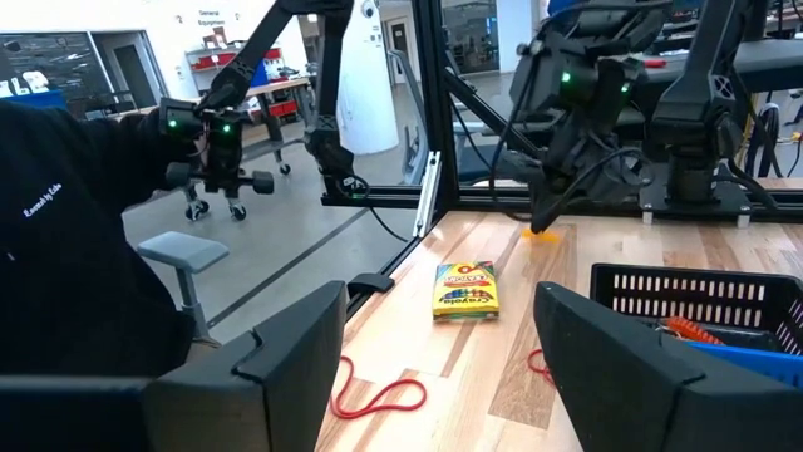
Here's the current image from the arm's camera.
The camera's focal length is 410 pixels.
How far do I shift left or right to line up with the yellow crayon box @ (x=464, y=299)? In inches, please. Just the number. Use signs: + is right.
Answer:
2.3
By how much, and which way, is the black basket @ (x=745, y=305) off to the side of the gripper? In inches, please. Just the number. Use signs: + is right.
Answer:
11.4
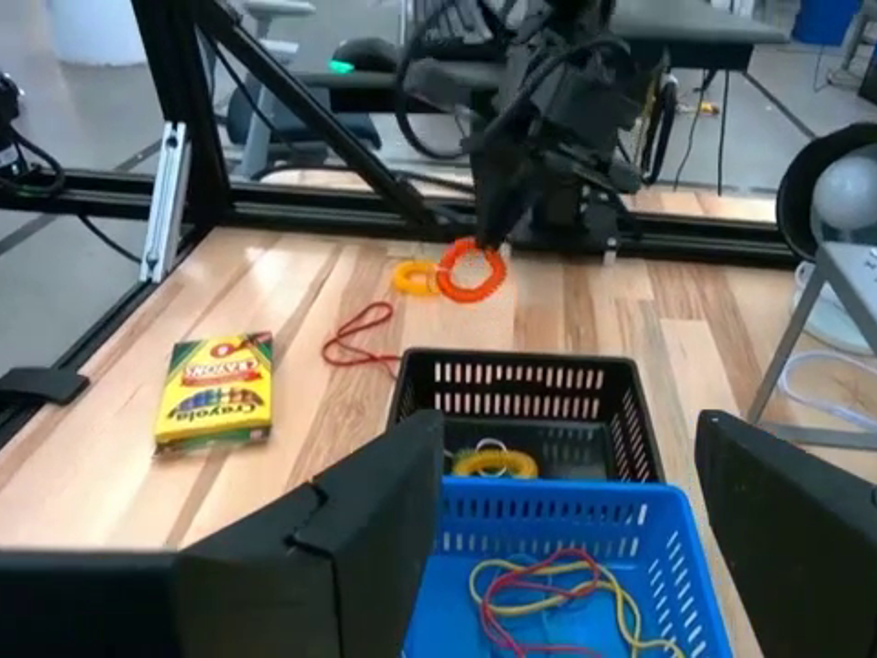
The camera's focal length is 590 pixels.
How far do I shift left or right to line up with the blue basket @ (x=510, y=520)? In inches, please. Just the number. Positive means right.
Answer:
-0.5
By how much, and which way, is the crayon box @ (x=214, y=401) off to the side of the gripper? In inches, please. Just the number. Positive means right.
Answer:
-8.6
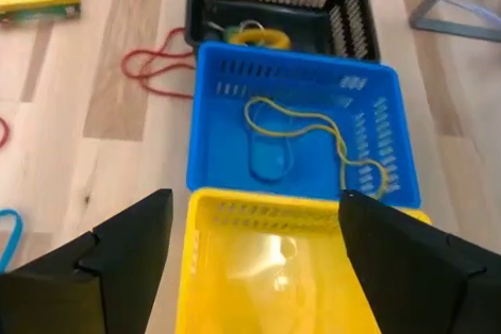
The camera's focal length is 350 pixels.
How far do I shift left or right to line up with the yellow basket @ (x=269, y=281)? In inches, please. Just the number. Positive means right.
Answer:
0.9
